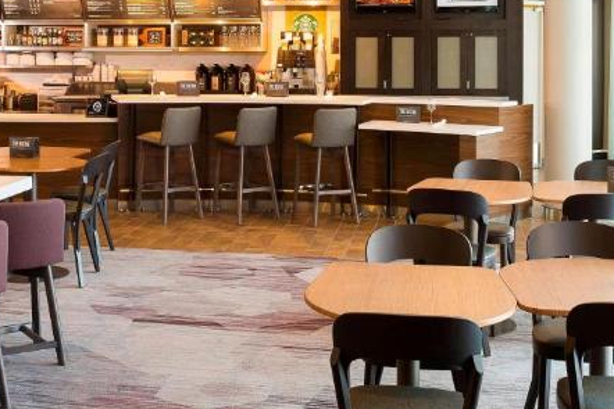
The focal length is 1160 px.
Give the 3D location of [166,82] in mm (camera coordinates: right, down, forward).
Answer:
(-1691, -1465, 13797)

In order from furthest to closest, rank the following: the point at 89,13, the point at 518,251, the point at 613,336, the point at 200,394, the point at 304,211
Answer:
the point at 89,13 → the point at 304,211 → the point at 518,251 → the point at 200,394 → the point at 613,336

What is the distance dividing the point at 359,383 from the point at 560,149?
5.20m

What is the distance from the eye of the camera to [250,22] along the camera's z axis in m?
13.4

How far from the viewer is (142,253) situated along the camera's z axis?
8.90m

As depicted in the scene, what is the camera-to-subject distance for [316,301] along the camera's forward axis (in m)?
3.76

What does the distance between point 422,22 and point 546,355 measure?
9051mm

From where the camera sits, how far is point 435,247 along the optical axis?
475 cm

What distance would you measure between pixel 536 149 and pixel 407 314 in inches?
492

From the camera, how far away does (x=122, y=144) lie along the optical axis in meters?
11.0

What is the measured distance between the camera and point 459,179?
7.26 m

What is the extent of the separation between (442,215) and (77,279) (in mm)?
2493

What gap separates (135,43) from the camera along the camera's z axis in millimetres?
13744

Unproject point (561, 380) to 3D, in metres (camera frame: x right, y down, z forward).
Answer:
(0.85, 0.59, 3.98)

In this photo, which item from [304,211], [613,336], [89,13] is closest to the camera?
[613,336]

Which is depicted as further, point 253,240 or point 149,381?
point 253,240

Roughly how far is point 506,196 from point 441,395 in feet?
9.65

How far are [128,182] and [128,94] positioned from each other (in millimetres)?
874

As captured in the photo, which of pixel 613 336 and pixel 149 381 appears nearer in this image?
pixel 613 336

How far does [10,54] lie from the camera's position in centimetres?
1410

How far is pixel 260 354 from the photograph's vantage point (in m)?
6.05

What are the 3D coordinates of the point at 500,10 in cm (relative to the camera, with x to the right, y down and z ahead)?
(210, -212, 1290)

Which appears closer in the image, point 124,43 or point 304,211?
point 304,211
